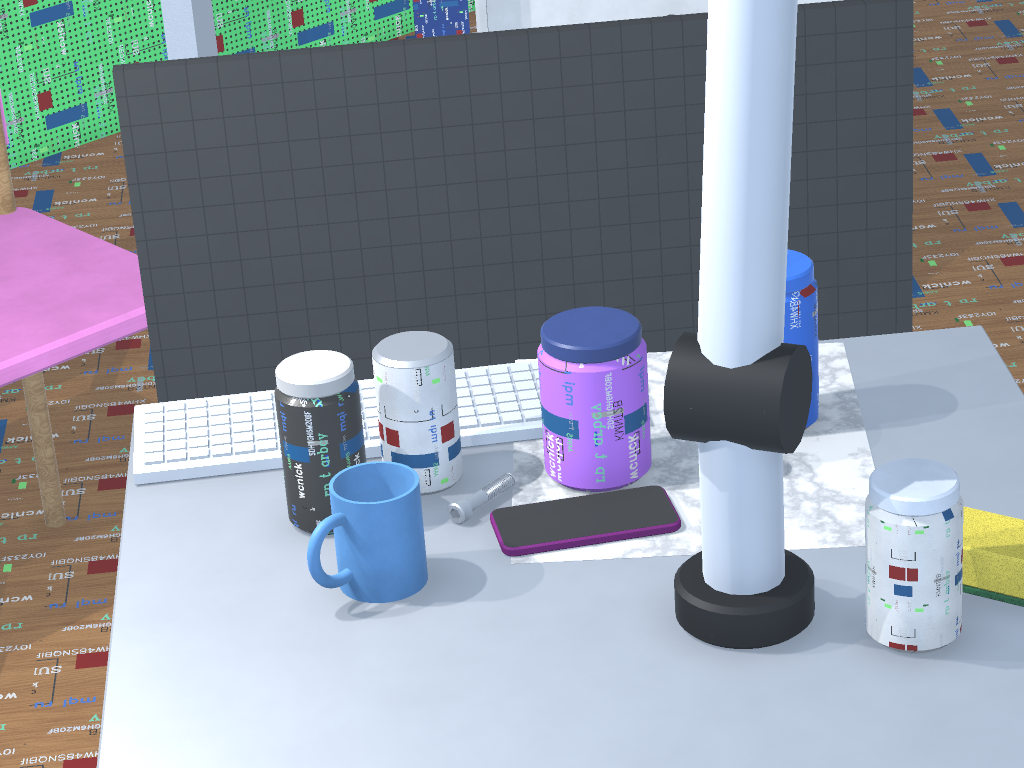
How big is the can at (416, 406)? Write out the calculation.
Physical size ~ 13.4 cm
Edges: (410, 331), (424, 494)
Size in the image = sqrt((424 - 410)**2 + (494 - 331)**2) = 164 px
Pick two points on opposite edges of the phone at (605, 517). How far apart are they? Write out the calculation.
Physical size ~ 14.4 cm
Edges: (495, 534), (673, 507)
Size in the image = sqrt((673 - 495)**2 + (534 - 507)**2) = 180 px
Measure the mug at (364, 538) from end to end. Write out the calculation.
Physical size ~ 10.8 cm
Edges: (358, 464), (370, 602)
Size in the image = sqrt((370 - 358)**2 + (602 - 464)**2) = 139 px
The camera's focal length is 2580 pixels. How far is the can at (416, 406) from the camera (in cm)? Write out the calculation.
Depth = focal length * physical size / size in the image = 2580 * 13.4 / 164 = 210.8 cm
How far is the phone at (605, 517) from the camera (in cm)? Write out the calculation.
Depth = focal length * physical size / size in the image = 2580 * 14.4 / 180 = 206.4 cm
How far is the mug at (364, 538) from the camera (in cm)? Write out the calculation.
Depth = focal length * physical size / size in the image = 2580 * 10.8 / 139 = 200.5 cm
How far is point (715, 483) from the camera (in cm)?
183.9
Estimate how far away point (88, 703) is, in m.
3.104
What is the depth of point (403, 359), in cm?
206.3
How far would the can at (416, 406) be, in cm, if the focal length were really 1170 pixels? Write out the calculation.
Depth = focal length * physical size / size in the image = 1170 * 13.4 / 164 = 95.6 cm
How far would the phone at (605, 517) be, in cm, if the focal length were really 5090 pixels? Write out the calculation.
Depth = focal length * physical size / size in the image = 5090 * 14.4 / 180 = 407.2 cm
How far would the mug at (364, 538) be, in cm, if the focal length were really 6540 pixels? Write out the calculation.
Depth = focal length * physical size / size in the image = 6540 * 10.8 / 139 = 508.1 cm
